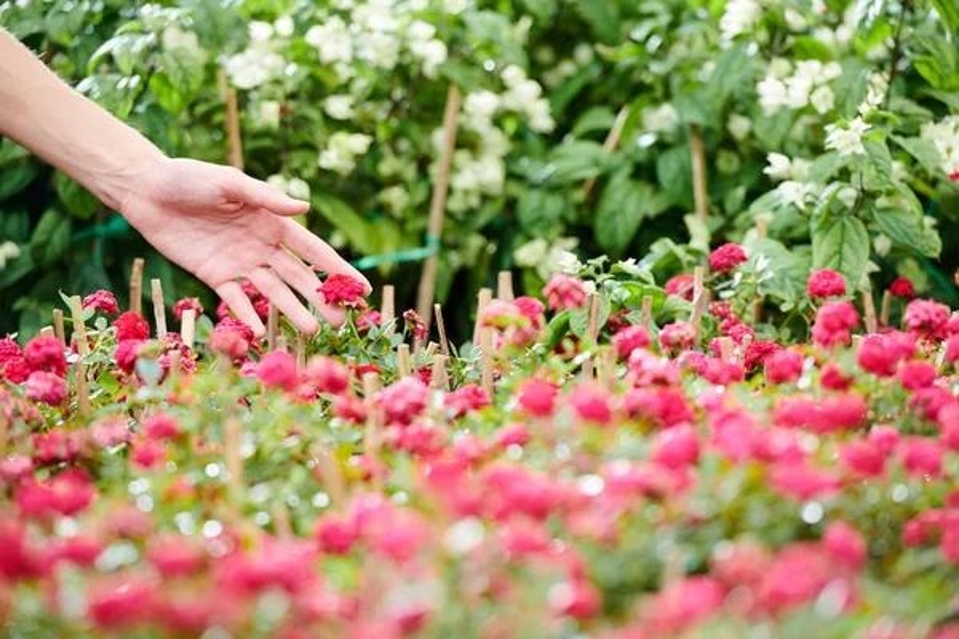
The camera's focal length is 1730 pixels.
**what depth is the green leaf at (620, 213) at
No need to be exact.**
1.5 m

